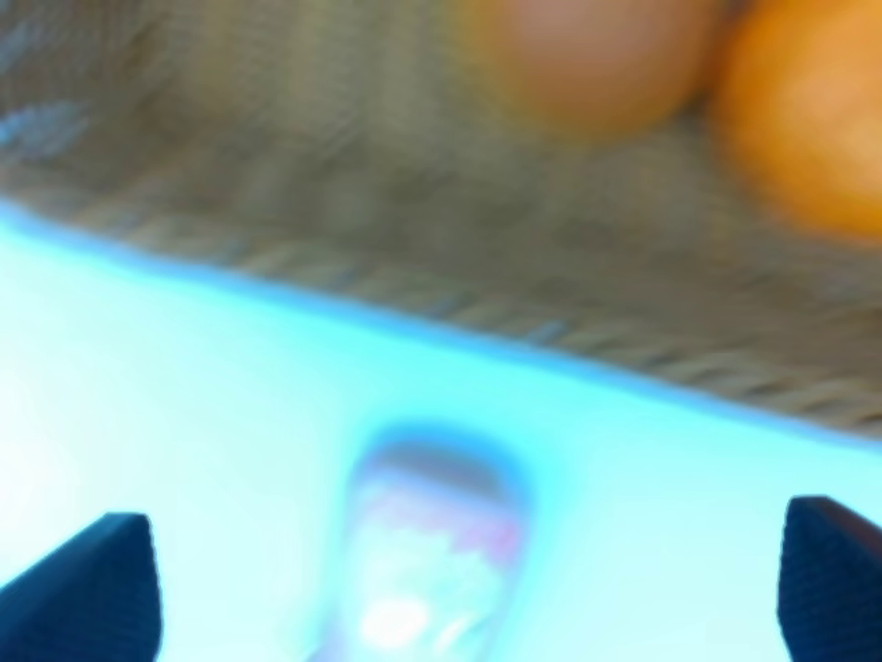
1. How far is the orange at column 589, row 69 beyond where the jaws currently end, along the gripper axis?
5.2 in.
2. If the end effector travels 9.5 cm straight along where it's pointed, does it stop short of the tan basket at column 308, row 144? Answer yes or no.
Yes.
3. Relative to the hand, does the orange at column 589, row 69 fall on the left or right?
Right.
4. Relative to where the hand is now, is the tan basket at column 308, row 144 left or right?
Left.
